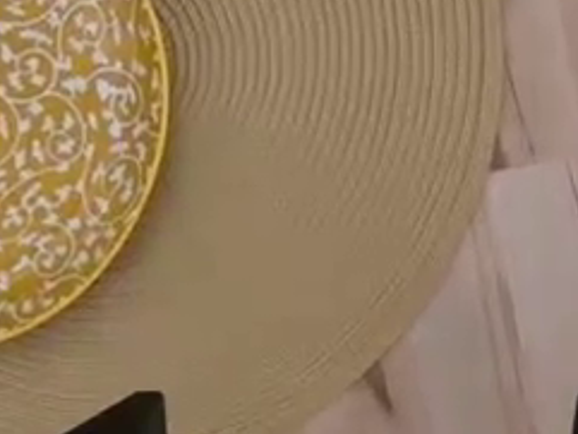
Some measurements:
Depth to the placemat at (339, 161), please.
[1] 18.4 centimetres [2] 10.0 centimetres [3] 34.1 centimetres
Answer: 3
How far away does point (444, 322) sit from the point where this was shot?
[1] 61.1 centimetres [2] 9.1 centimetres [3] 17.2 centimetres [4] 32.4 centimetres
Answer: 4
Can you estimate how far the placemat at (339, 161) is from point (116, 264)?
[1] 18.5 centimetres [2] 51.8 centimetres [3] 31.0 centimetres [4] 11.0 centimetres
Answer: 4
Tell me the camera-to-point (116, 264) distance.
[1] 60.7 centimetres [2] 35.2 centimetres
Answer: 2
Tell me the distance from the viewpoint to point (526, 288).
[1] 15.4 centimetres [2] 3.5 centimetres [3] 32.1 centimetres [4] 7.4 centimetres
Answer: 3
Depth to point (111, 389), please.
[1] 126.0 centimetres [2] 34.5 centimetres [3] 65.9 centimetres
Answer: 2
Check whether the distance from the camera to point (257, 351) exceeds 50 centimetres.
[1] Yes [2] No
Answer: 2
